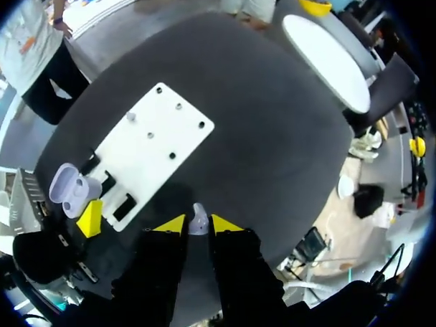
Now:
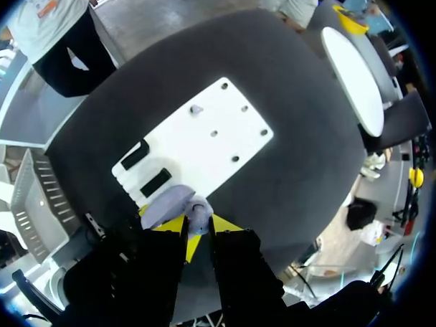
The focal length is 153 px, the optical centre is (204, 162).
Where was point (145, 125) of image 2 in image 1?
[97, 139]
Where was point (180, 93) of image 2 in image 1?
[123, 106]
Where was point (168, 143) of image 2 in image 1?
[114, 151]
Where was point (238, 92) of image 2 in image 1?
[174, 93]
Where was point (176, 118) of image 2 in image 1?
[119, 128]
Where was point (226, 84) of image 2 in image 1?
[159, 88]
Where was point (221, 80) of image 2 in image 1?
[156, 86]
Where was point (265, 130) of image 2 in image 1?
[202, 122]
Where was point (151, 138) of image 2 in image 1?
[101, 150]
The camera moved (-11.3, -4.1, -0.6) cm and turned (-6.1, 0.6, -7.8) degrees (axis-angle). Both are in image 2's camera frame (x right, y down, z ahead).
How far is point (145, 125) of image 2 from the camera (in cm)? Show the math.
Same point in image 1: (97, 139)
Lens distortion: too large to triangulate
Depth by eye ≈ 26.8 cm
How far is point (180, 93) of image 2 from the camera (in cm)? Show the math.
Same point in image 1: (123, 106)
Lens distortion: too large to triangulate
Depth by eye ≈ 27.3 cm
